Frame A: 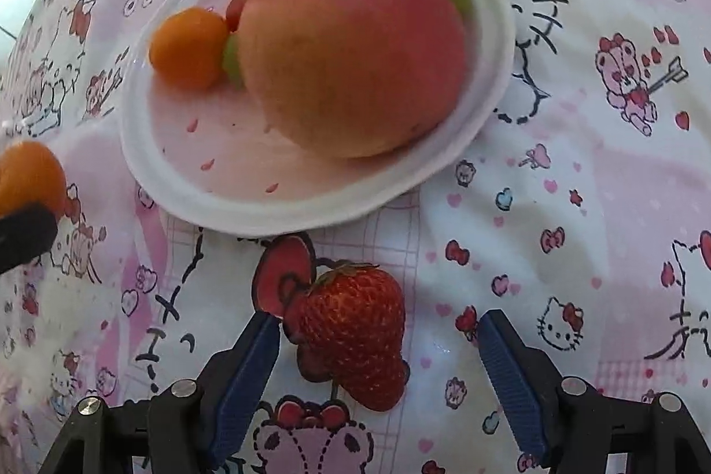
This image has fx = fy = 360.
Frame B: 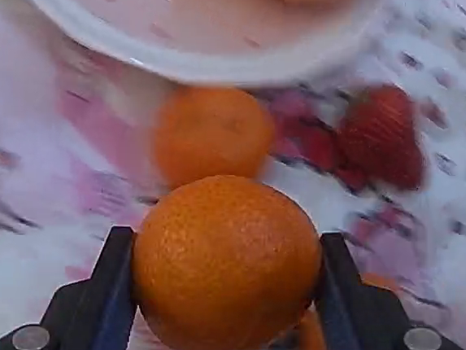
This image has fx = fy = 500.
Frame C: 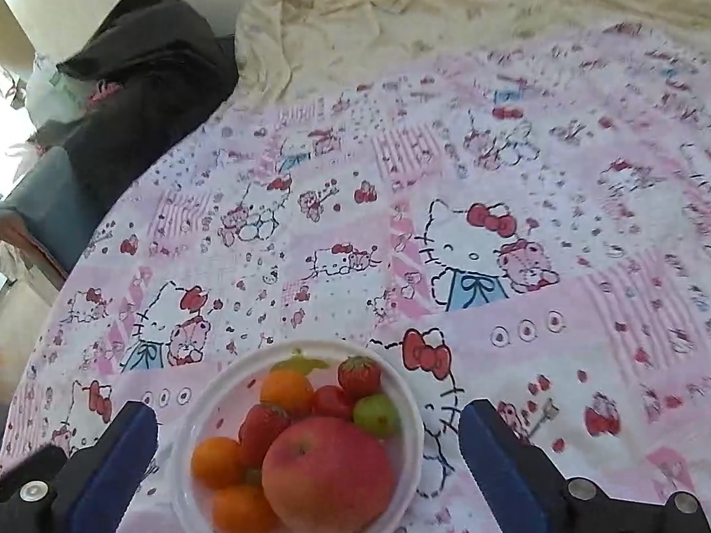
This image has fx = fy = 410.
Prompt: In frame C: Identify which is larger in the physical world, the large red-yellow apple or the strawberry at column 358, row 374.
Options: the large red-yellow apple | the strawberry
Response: the large red-yellow apple

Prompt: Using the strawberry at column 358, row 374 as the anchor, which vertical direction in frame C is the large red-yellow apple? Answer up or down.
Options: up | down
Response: down

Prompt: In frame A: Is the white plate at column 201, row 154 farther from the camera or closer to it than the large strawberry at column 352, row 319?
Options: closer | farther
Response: farther

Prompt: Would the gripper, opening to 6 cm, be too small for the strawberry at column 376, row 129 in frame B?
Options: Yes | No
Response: No

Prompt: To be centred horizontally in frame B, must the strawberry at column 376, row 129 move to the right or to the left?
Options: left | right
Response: left

